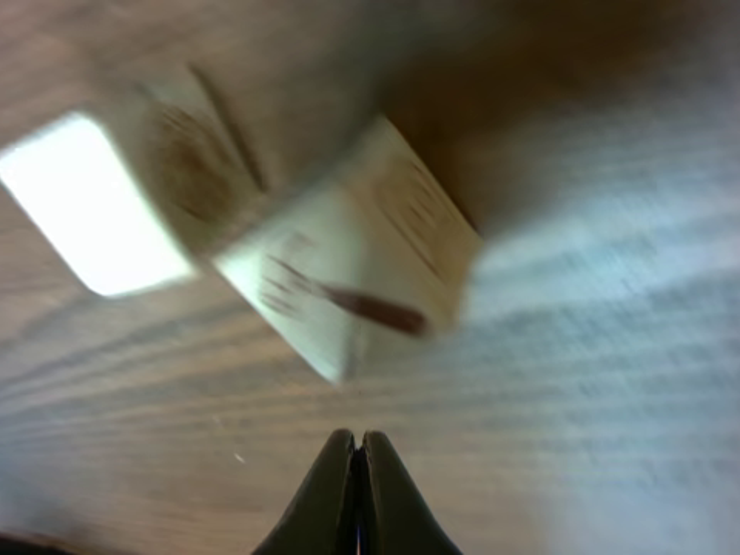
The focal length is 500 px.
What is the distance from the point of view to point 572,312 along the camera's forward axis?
10.4 cm

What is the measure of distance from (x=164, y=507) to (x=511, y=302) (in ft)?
0.68

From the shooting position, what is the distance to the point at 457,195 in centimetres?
9.7

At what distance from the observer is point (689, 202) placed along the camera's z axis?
8.5 cm

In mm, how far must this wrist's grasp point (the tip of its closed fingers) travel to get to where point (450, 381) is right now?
40

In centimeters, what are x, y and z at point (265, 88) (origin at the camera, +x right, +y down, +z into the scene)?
(-2.0, -3.6, 9.5)

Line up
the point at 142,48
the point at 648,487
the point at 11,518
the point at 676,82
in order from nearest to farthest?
the point at 676,82
the point at 142,48
the point at 648,487
the point at 11,518

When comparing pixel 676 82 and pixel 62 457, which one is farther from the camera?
pixel 62 457

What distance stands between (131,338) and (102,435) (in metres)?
0.08

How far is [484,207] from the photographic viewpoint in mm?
97

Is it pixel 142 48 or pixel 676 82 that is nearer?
pixel 676 82

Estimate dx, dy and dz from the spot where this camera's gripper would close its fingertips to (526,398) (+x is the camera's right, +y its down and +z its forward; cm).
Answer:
(4.1, -0.5, 2.8)

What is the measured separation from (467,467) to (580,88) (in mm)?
107

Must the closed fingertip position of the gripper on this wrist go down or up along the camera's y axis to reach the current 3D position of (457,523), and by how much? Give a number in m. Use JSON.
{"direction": "down", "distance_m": 0.046}

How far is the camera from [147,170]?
0.267 feet

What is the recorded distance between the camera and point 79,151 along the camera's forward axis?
0.08m

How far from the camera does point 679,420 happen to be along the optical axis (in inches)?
4.43

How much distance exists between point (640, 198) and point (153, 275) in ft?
0.29

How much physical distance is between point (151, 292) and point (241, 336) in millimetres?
29

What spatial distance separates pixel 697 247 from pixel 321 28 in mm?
76

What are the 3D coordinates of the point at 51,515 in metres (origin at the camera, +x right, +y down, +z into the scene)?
(-0.193, 0.145, 0.296)

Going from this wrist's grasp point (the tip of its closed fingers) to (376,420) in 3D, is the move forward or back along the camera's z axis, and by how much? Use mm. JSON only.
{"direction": "forward", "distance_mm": 50}

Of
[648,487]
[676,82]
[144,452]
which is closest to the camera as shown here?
[676,82]

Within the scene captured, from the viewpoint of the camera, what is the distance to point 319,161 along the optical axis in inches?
3.99

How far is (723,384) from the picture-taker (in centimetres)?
10.4

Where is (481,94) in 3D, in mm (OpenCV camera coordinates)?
(19, -31, 85)
